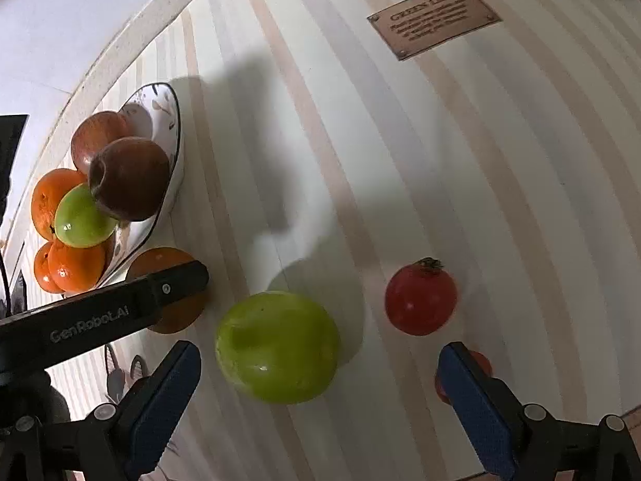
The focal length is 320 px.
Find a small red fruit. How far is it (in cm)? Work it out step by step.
Location: (420, 296)
Edges: (404, 266), (436, 330)
Span in the image = √((436 - 404)² + (330 - 266)²) = 72 px
True span ≈ 3.0 cm
Distance = focal length × true span / span in the image = 320 × 3.0 / 72 = 13.3 cm
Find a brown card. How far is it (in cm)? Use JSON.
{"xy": [434, 16], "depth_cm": 14.7}
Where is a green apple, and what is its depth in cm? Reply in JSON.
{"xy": [278, 342], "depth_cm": 12.7}
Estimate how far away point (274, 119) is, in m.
0.19
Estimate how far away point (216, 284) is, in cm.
20.4
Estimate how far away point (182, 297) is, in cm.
16.0
